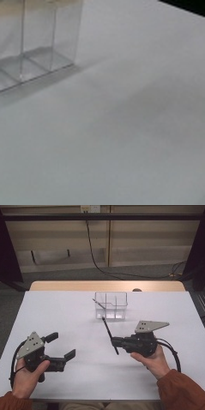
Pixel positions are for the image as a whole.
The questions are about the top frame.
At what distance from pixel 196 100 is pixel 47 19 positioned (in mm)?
183

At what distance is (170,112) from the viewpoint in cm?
35.2

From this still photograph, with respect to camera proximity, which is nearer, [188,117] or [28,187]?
[28,187]

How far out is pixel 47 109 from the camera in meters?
0.321

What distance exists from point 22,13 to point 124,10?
0.327 metres

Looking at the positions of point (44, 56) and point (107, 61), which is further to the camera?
point (107, 61)

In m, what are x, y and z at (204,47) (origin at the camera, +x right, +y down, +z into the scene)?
(0.149, -0.082, 0.507)

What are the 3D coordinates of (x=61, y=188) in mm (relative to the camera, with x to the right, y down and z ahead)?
(-30, 62, 247)

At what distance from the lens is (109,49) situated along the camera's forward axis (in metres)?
0.455

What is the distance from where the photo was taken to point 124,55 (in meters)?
0.445

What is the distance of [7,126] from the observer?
0.292 meters

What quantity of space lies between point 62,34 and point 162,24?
25.5 cm

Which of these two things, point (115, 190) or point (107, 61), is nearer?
point (115, 190)

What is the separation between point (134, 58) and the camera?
44.3cm

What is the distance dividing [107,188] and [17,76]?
0.499 feet

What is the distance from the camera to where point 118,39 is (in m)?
0.483

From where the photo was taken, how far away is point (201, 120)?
34.8 cm

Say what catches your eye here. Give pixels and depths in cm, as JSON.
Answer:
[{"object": "organiser", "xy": [17, 28], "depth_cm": 30.6}]
